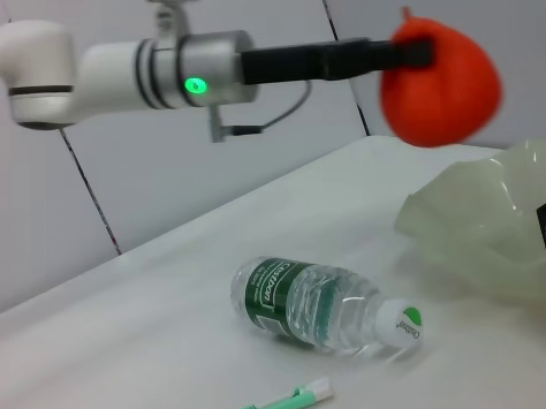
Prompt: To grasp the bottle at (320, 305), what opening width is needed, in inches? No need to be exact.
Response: 2 inches or so.

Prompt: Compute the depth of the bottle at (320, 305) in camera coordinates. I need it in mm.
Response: Depth: 504 millimeters.

